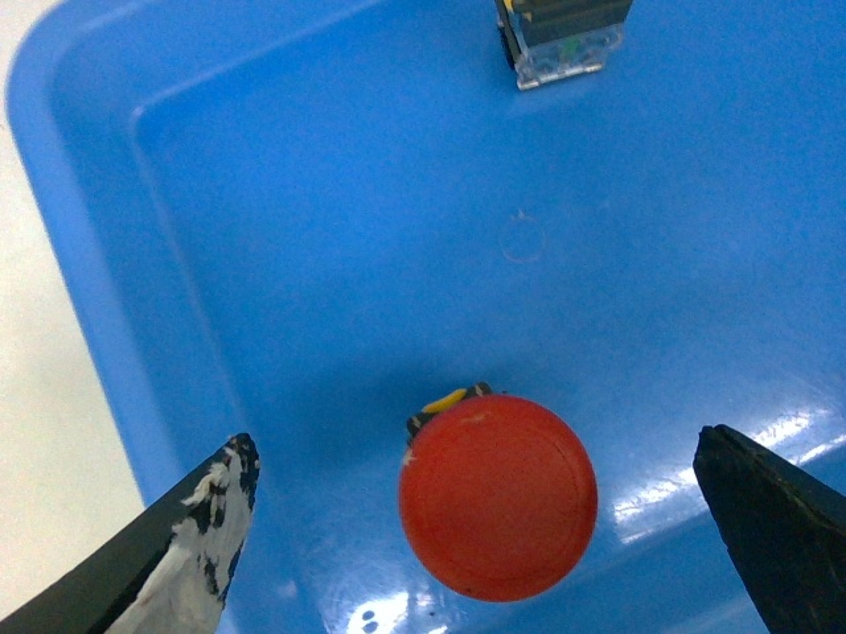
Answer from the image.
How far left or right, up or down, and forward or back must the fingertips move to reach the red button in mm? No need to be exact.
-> right 3 millimeters, down 8 millimeters, back 5 millimeters
